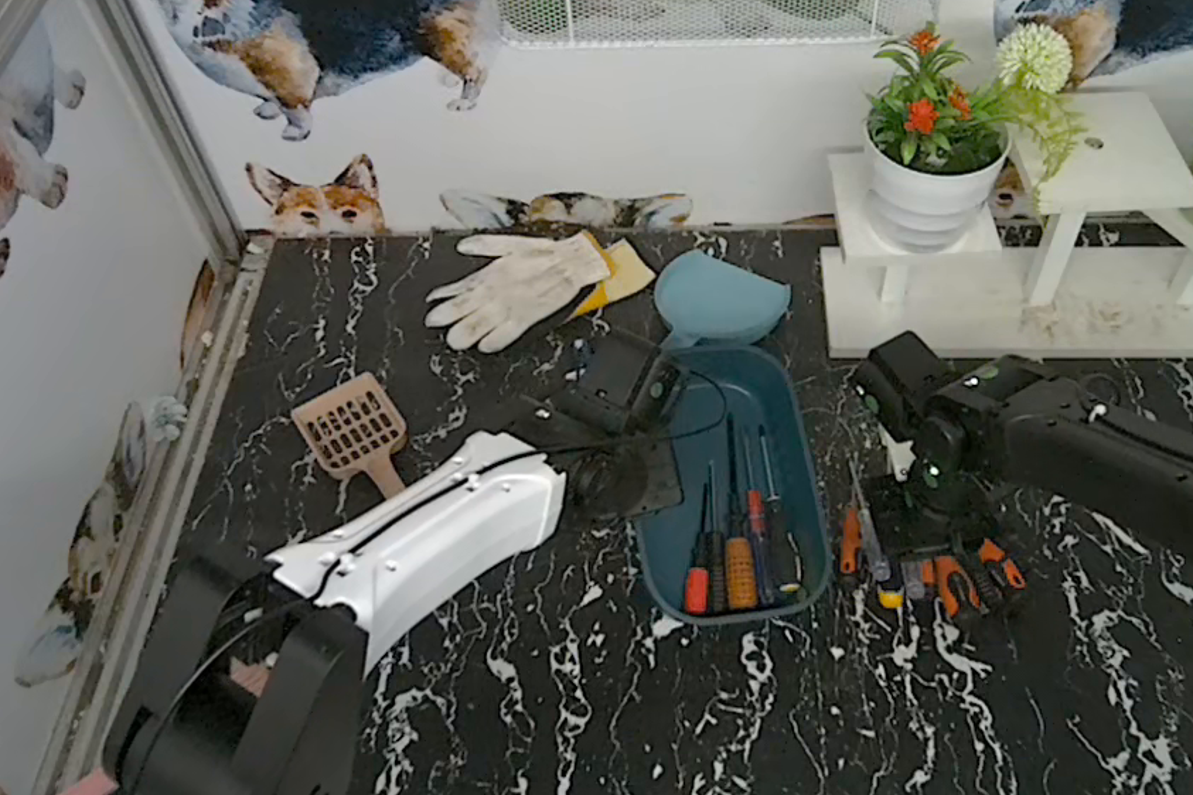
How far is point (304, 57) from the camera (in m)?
1.093
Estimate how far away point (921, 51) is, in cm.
89.3
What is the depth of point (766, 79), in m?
1.115
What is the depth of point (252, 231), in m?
1.258
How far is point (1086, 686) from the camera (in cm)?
89.7
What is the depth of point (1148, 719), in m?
0.878
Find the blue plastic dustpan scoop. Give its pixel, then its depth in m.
(701, 300), 1.178 m
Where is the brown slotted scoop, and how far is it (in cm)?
(357, 426), 107.2 cm
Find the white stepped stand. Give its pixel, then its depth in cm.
(1094, 244), 123.4 cm
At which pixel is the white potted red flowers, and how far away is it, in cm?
(933, 142), 88.9 cm
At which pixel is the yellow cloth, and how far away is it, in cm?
(626, 273), 118.9 cm
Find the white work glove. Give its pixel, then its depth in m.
(522, 282), 1.170 m
